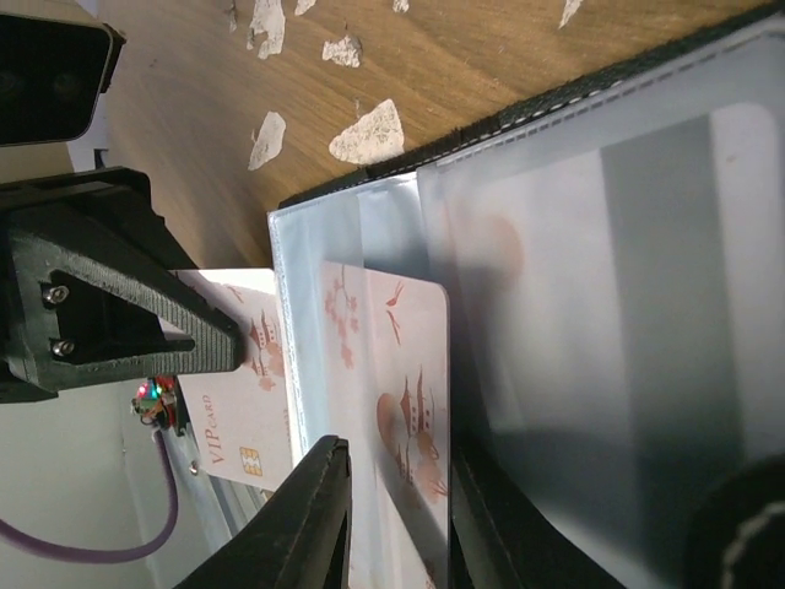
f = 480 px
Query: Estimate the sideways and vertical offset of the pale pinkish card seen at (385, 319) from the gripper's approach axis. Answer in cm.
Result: left 0.2, then up 2.3
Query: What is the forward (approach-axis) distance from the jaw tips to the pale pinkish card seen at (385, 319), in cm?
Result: 1.7
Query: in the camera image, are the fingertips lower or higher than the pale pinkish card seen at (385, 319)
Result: lower
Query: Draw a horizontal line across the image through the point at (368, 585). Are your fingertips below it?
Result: no
